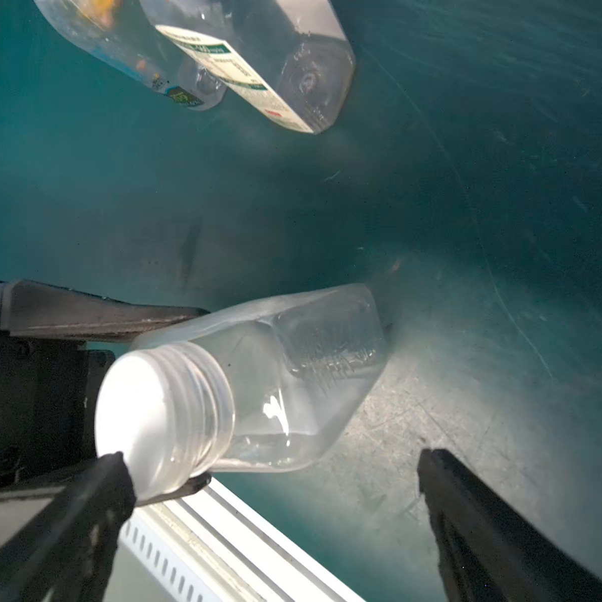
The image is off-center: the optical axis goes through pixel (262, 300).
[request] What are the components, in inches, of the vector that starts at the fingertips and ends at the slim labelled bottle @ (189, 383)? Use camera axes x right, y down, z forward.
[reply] -0.9, -0.9, 0.1
